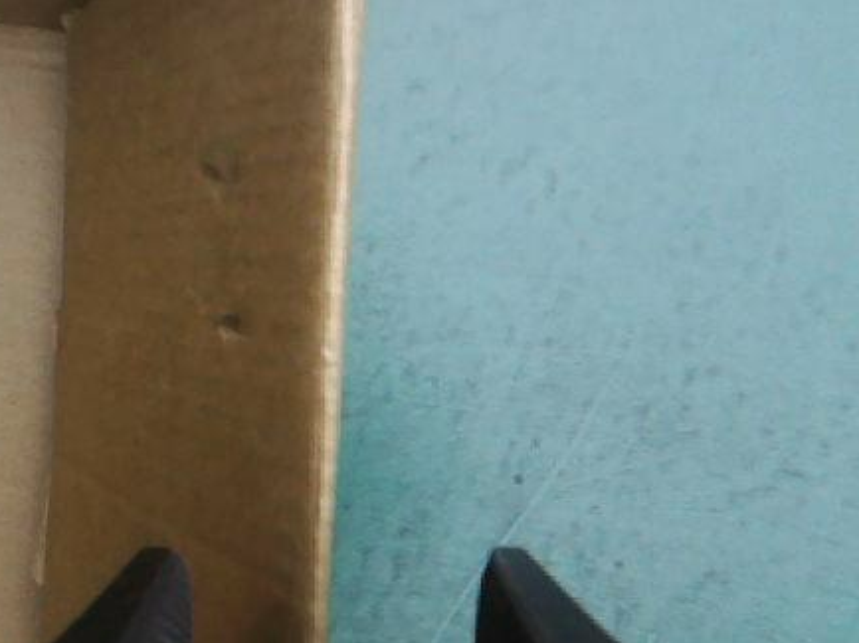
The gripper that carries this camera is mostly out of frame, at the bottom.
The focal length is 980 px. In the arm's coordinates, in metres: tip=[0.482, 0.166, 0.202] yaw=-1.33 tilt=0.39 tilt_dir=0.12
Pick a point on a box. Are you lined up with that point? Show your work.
Box: at (202, 329)
Going straight down, the gripper lands at: (328, 618)
Offset right in the image ≈ -0.018 m
Offset up in the image ≈ 0.037 m
Image right, in the arm's axes = (cos(yaw), sin(yaw)) = (cos(-1.33), sin(-1.33)) = (0.238, -0.971)
Image up, in the arm's axes = (-sin(yaw), cos(yaw)) = (0.971, 0.238)
Move = offset right × image right + offset up × image up = -0.018 × (0.238, -0.971) + 0.037 × (0.971, 0.238) = (0.032, 0.026) m
Goal = tip + move = (0.482, 0.166) + (0.032, 0.026) = (0.514, 0.192) m
Length of the move = √(0.032² + 0.026²) = 0.041 m
Lined up (within 0.02 m)? 0.041 ≥ 0.02, so no
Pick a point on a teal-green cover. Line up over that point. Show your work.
Teal-green cover: at (638, 291)
Going straight down, the gripper lands at: (328, 618)
Offset right in the image ≈ 0.079 m
Offset up in the image ≈ 0.053 m
Image right, in the arm's axes = (cos(yaw), sin(yaw)) = (cos(-1.33), sin(-1.33)) = (0.238, -0.971)
Image up, in the arm's axes = (-sin(yaw), cos(yaw)) = (0.971, 0.238)
Move = offset right × image right + offset up × image up = 0.079 × (0.238, -0.971) + 0.053 × (0.971, 0.238) = (0.070, -0.064) m
Goal = tip + move = (0.482, 0.166) + (0.070, -0.064) = (0.552, 0.102) m
Length of the move = √(0.070² + (-0.064)²) = 0.095 m
Lined up before moving (within 0.02 m)? 0.095 ≥ 0.02, so no
